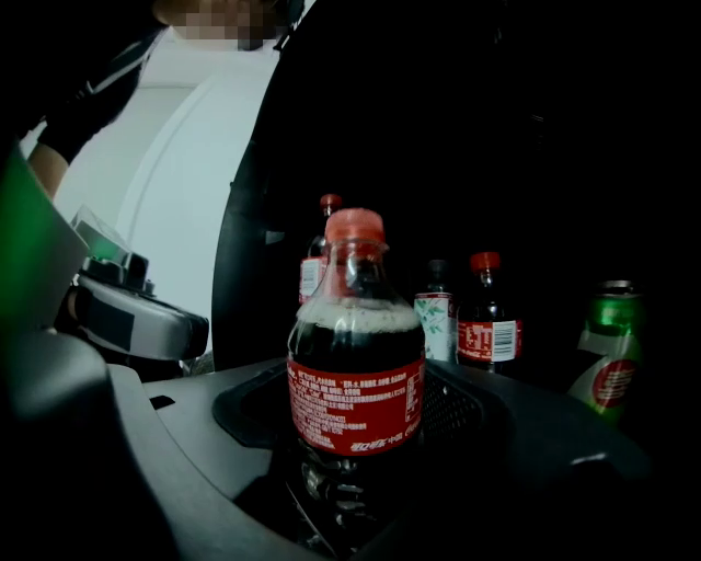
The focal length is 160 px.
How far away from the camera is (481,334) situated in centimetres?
11.3

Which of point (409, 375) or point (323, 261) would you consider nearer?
point (409, 375)

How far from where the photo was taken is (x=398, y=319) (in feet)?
0.204

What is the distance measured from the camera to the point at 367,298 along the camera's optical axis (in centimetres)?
6.4

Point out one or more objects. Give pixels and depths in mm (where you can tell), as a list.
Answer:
- cola bottle (356,385): 49 mm
- green can (608,352)

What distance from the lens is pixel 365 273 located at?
7.2 centimetres

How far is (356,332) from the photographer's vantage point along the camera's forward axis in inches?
2.14

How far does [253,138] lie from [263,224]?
129 mm

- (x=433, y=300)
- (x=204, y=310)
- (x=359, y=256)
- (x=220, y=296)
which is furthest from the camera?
(x=204, y=310)

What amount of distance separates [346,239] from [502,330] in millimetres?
137

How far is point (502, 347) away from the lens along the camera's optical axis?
0.099m

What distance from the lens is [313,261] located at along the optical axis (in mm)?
155

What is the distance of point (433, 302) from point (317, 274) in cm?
16.3

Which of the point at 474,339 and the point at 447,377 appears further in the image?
the point at 474,339

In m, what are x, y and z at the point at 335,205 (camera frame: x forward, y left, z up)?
(0.180, 0.021, 0.084)

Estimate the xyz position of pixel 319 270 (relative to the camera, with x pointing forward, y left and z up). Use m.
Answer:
(0.152, 0.032, 0.008)

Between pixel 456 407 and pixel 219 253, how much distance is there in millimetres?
220

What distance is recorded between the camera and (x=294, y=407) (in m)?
0.063
